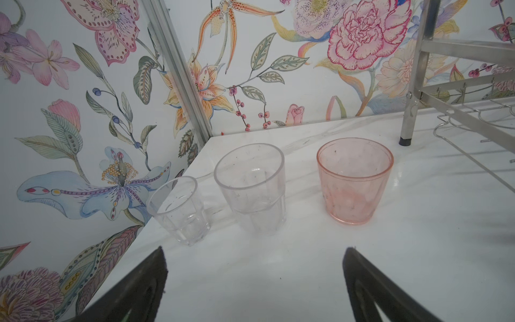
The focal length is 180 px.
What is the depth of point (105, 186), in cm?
30.4
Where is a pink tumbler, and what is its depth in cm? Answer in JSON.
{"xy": [355, 178], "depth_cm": 17.3}
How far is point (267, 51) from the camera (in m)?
0.44
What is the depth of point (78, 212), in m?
0.27
